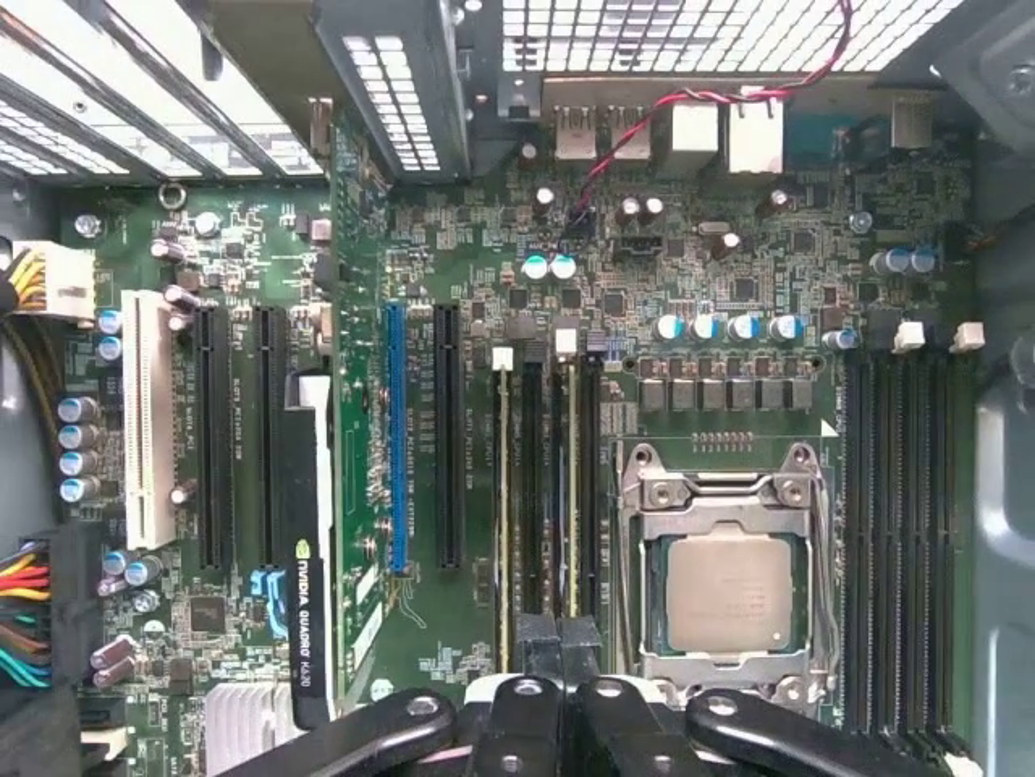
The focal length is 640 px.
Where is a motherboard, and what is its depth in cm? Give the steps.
Position in the image: (469, 408)
Edge pixels: (93, 456), (969, 432)
Size in the image = sqrt((969 - 93)^2 + (456 - 432)^2) = 876 px
Physical size: about 30.8 cm
Depth = focal length * physical size / size in the image = 640 * 30.8 / 876 = 22.5 cm
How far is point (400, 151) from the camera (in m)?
0.19
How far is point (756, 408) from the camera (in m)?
0.23
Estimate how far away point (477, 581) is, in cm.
22.6
